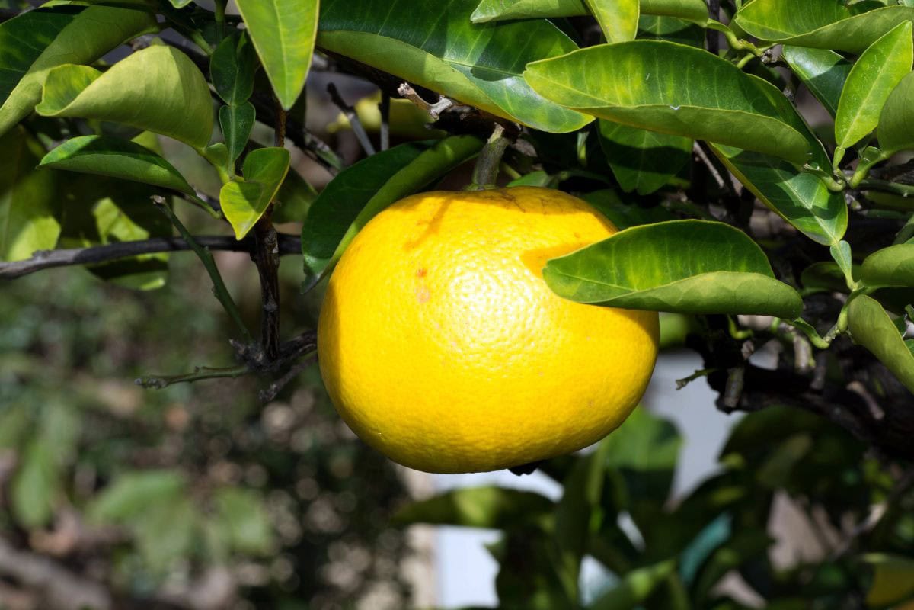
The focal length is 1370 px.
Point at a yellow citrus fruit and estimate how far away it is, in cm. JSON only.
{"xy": [477, 333], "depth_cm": 41.6}
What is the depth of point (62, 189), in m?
0.575
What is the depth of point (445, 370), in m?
0.414
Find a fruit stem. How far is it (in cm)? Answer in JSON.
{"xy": [489, 161], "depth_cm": 46.2}
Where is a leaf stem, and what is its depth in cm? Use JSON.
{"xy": [209, 266], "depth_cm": 44.3}
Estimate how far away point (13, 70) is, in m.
0.431
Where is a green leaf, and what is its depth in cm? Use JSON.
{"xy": [669, 95], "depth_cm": 39.4}
